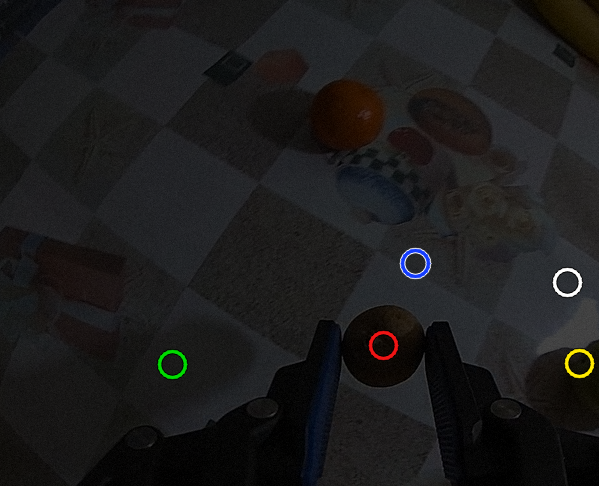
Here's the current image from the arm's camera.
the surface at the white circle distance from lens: 17.9 cm
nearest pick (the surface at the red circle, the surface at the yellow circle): the surface at the red circle
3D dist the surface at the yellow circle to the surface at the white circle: 4.7 cm
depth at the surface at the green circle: 16.9 cm
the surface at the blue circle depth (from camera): 18.4 cm
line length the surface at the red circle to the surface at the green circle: 10.4 cm
